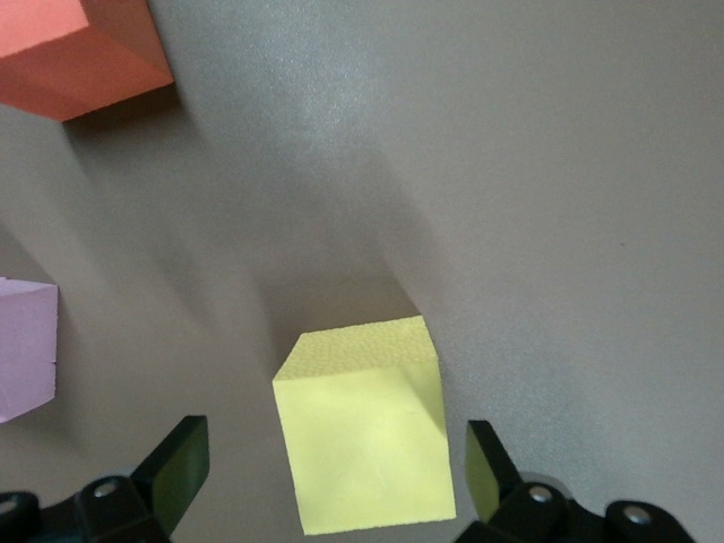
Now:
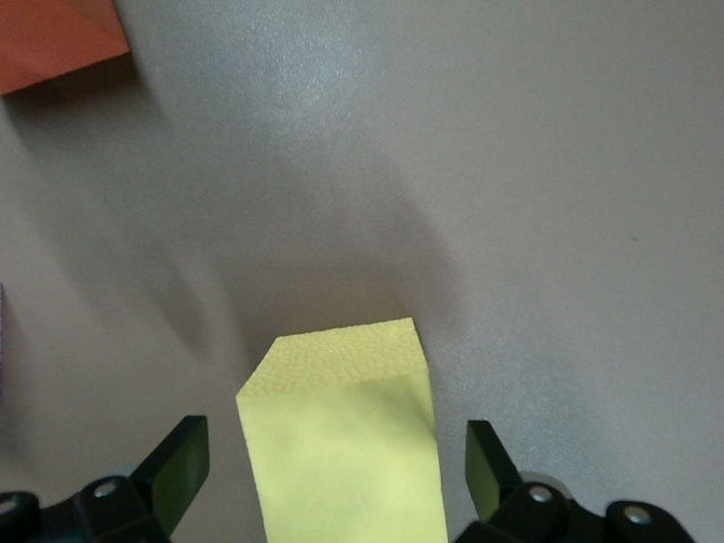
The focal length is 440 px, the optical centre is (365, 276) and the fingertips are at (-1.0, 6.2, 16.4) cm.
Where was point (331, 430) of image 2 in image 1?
[354, 410]
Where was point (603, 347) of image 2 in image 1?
[596, 342]
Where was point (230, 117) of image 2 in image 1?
[260, 138]
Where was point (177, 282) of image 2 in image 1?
[213, 284]
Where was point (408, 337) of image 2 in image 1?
[420, 332]
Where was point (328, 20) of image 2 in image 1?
[347, 53]
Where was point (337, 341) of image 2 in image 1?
[356, 335]
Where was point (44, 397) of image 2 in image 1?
[94, 389]
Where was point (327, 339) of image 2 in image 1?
[347, 335]
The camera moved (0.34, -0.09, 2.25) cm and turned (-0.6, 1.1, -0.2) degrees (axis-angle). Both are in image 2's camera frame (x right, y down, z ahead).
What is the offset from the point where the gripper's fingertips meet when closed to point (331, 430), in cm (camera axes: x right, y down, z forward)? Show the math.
Same point in image 1: (354, 410)
Lens distortion: small
Corrected for the turn = (354, 410) rotated by (0.6, -1.1, 0.2) degrees = (345, 405)
Parallax in y = 405 − 430 = -25 px
Pixels from centre = 405 − 276 = 129 px
Depth = (focal length × move down − pixels from centre × move ahead) ÷ parallax = (440 × (-0.09) − 129 × 2.25) ÷ (-25) = (-39.6 − 290.25) ÷ (-25) = -329.85 ÷ (-25) = 13.2 cm
Right of the camera = (x − centre x) × depth ÷ focal length = (331 − 365) × 13.2 ÷ 440 = -1.0 cm
Down from the camera = (y − centre y) × depth ÷ focal length = (430 − 276) × 13.2 ÷ 440 = 4.6 cm
From the fingertips = (right, down, depth) − fingertips = (-1.0, 4.6, 13.2) − (-1.0, 6.2, 16.4) = (0.0, -1.6, -3.2) cm
Would the fingertips close on that exact spot? no
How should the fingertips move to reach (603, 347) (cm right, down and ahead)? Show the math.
Same point in image 1: (596, 342)
Lens distortion: small
Corrected for the turn = (596, 342) rotated by (0.6, -1.1, 0.2) degrees = (585, 337)
Parallax in x = 585 − 603 = -18 px
Pixels from centre = 585 − 365 = 220 px
Depth = (focal length × move right − pixels from centre × move ahead) ÷ parallax = (440 × 0.34 − 220 × 2.25) ÷ (-18) = (149.6 − 495) ÷ (-18) = -345.4 ÷ (-18) = 19.2 cm
Right of the camera ≈ 10.5 cm
Down from the camera ≈ 3.2 cm
From the fingertips = (right, down, depth) − fingertips = (10.5, 3.2, 19.2) − (-1.0, 6.2, 16.4) = (11.5, -3.0, 2.8) cm
Would the fingertips close on that exact spot? no
